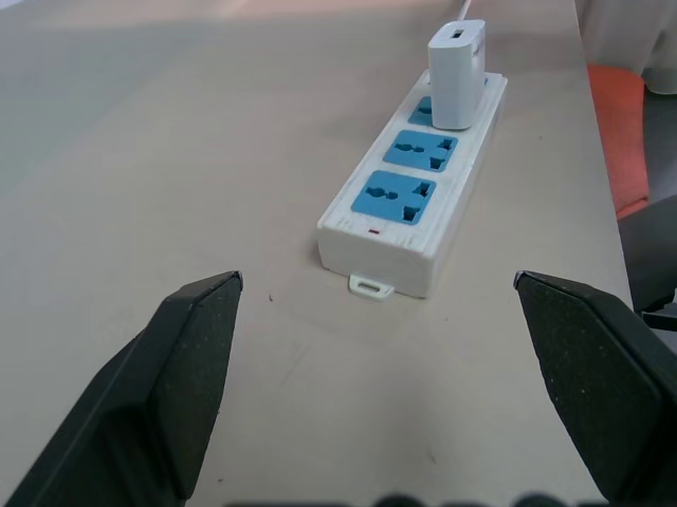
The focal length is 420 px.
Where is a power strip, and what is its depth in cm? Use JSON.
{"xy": [386, 229], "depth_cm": 18.5}
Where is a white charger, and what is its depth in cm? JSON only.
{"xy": [457, 47], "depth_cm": 20.2}
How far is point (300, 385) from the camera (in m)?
0.171
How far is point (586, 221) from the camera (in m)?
0.222
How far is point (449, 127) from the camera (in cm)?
23.0
